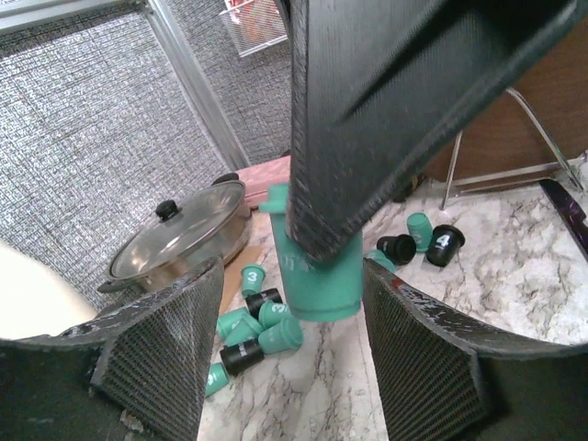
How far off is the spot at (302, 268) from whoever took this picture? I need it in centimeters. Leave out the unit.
10.8
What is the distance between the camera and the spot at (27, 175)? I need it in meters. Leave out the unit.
0.564
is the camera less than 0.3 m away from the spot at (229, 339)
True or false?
False.
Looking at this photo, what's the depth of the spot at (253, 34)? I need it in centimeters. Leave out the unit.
69.2
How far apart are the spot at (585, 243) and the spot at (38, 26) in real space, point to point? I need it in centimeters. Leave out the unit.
81.1
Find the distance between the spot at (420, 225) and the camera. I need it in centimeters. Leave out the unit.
42.6
